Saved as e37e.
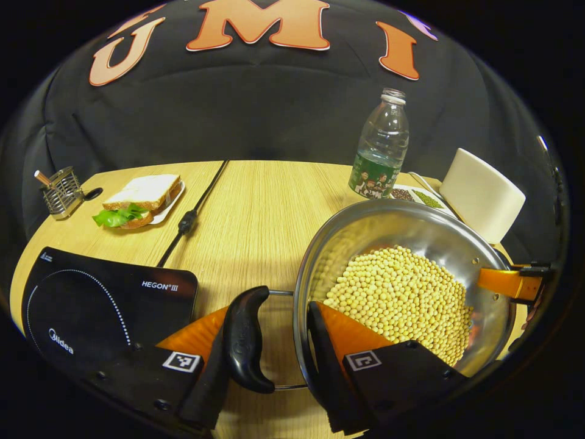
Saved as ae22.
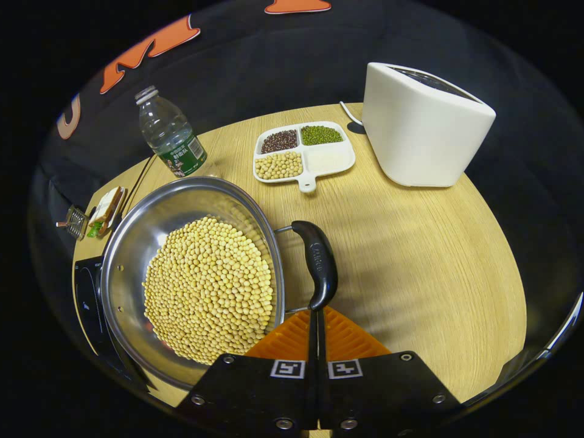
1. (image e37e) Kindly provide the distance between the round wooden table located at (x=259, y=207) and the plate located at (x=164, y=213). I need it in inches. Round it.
6 inches.
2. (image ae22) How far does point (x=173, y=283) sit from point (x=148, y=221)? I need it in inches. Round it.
4 inches.
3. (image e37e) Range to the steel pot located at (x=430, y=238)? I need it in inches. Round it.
9 inches.
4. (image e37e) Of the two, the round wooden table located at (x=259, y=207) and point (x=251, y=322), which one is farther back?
The round wooden table located at (x=259, y=207).
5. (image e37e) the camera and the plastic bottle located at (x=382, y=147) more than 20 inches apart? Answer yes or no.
No.
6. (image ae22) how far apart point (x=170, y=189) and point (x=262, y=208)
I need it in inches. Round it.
5 inches.
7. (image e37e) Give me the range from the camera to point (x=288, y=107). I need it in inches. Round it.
15 inches.
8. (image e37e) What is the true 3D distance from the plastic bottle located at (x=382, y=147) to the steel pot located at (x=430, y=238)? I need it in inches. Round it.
6 inches.
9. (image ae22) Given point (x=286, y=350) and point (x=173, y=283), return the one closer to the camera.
Point (x=286, y=350).
